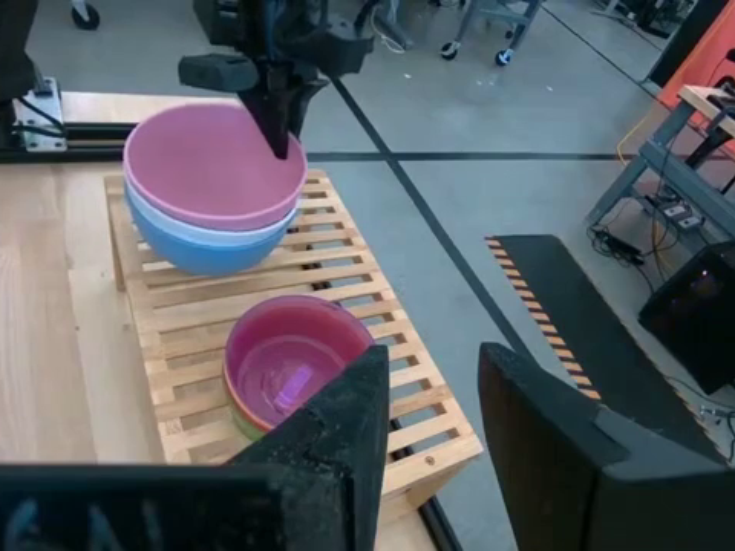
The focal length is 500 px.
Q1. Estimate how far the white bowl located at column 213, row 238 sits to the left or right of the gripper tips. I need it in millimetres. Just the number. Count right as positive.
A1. -146

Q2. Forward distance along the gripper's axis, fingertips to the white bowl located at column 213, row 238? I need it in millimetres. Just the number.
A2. 283

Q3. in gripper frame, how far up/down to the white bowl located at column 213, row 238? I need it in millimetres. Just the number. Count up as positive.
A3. -52

